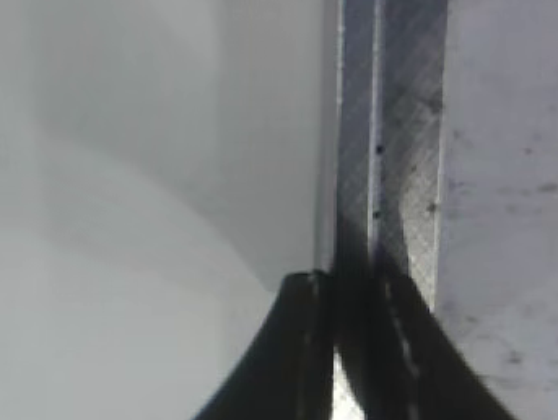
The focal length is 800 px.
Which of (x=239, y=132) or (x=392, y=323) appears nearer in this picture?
(x=392, y=323)

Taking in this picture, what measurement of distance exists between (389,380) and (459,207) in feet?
0.129

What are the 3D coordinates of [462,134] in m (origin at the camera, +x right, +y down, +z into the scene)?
(0.027, -0.011, 0.117)

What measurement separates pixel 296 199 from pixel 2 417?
0.059 m

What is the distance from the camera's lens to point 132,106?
11.9 cm

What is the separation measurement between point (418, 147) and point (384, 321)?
2.9 centimetres

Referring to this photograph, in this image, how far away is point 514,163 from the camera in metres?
0.119

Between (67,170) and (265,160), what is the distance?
0.029 meters

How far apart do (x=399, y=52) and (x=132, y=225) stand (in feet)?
0.159

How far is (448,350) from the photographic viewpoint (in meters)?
0.095

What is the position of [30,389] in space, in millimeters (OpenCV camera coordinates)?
(-39, 28, 135)

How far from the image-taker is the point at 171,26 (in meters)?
0.115

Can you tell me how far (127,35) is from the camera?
115mm

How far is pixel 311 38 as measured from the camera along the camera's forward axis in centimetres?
11.6

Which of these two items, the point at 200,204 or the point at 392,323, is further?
the point at 200,204

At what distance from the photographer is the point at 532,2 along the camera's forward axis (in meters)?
0.110

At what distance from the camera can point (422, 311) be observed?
0.104 m

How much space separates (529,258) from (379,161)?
0.095ft

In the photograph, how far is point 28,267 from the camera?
0.418 ft

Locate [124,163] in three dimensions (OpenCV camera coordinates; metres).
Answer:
(-0.023, -0.007, 0.122)
